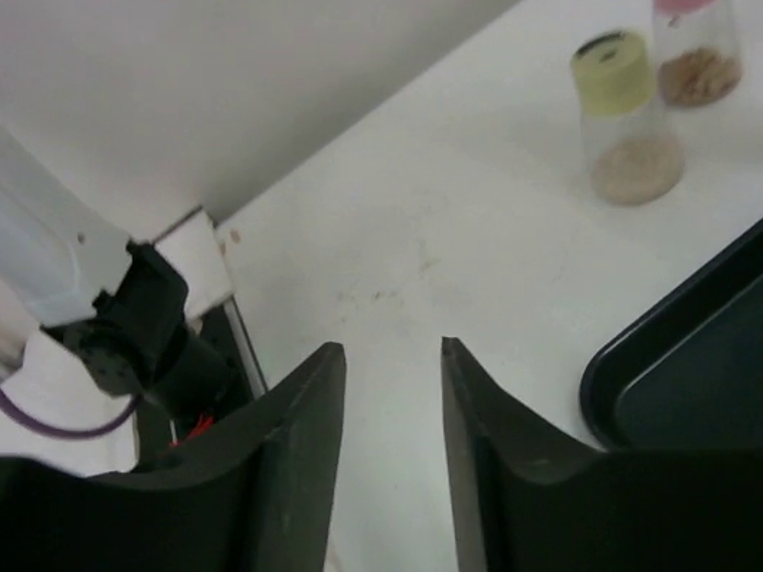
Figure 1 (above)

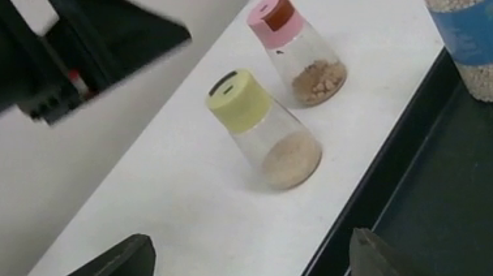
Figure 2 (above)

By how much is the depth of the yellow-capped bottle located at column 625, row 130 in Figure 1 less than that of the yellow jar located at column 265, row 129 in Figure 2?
2.9 in
